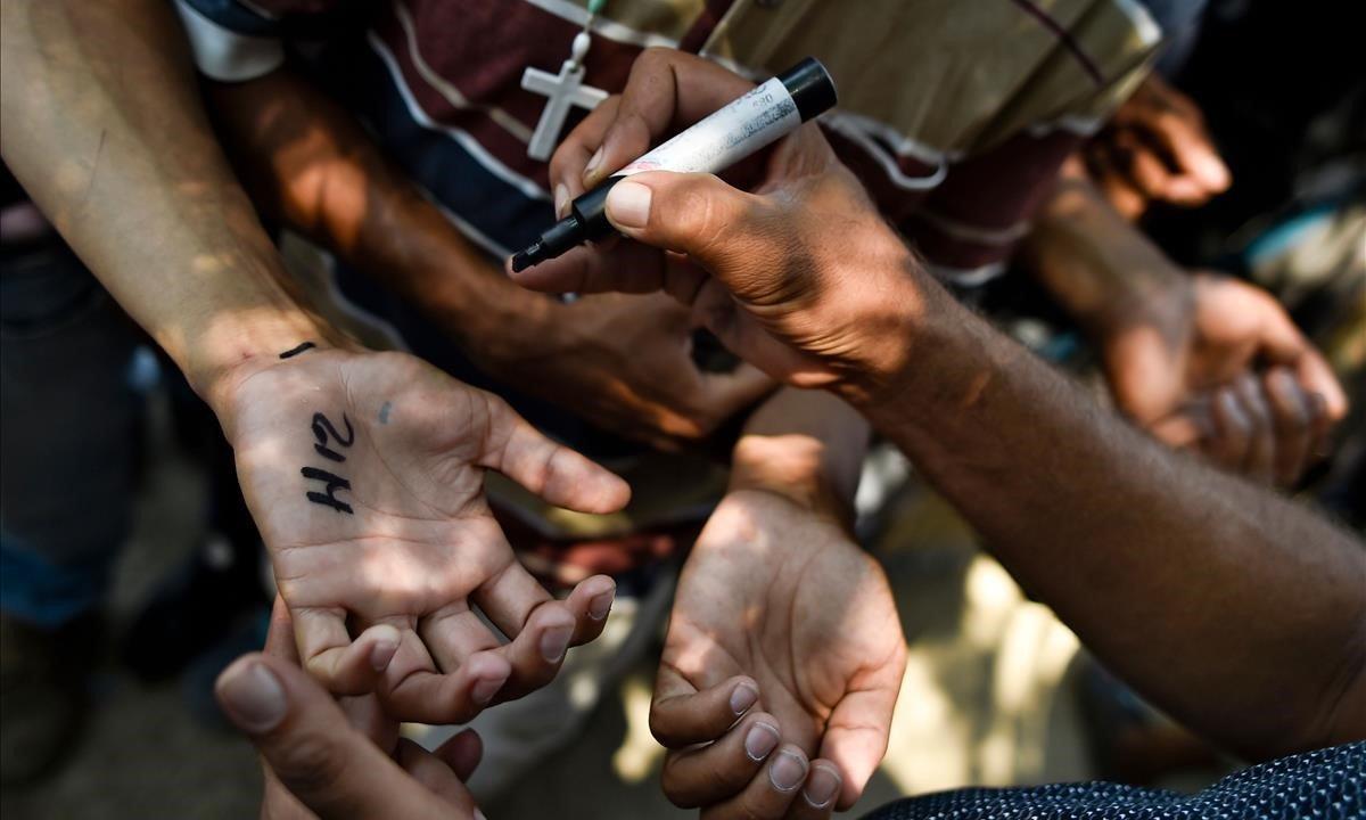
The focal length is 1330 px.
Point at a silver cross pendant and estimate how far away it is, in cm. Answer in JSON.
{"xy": [560, 97], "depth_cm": 52.5}
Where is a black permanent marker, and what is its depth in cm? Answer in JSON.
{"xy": [698, 150], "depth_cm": 47.0}
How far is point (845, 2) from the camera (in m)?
0.51
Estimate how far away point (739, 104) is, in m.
0.47
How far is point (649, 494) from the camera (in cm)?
67.4
